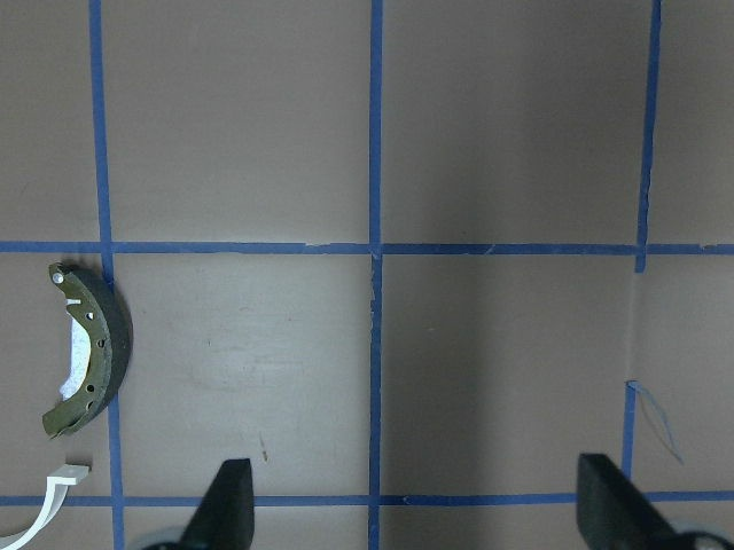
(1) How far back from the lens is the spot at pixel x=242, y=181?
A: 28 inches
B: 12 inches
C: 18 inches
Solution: C
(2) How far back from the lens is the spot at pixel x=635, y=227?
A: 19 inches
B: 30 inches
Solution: A
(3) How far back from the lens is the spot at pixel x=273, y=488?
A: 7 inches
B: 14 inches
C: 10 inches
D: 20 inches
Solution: D
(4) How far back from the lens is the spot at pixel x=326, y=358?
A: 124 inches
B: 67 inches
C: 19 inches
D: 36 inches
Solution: C
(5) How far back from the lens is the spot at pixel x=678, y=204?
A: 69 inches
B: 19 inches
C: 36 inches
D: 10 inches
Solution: B
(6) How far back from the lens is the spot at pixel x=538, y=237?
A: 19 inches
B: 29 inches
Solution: A
